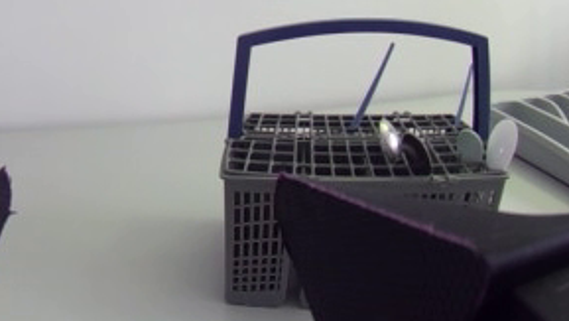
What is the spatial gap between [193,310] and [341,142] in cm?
17.9

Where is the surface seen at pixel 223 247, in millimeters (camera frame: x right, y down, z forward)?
(-57, 86, 436)

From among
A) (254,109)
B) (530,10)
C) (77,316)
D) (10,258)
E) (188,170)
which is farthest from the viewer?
(530,10)

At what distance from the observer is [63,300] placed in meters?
0.33

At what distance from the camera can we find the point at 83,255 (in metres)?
0.40

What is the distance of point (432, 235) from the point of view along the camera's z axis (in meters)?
0.06

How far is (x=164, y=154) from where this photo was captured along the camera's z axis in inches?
25.46

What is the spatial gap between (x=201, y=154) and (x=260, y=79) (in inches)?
9.14

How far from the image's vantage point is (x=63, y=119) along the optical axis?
73.4 cm

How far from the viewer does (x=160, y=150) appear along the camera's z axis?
2.162 feet

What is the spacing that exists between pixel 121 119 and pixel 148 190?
0.28 metres

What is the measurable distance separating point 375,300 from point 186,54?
74.4 cm

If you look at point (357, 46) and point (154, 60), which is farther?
point (357, 46)

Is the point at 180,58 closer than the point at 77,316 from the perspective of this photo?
No

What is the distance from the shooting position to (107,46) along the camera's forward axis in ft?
2.33

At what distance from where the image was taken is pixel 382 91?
3.006 feet

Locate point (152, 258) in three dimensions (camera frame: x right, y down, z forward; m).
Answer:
(-0.120, 0.097, 0.408)

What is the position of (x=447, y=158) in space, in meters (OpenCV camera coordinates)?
(0.129, 0.004, 0.335)

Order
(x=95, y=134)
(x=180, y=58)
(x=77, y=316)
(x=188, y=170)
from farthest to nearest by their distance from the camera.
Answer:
(x=180, y=58), (x=95, y=134), (x=188, y=170), (x=77, y=316)

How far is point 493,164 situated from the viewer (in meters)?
0.31

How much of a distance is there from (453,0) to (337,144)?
71.1 centimetres

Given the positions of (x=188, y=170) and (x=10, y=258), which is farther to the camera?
(x=188, y=170)

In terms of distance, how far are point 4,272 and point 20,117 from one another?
1.512ft
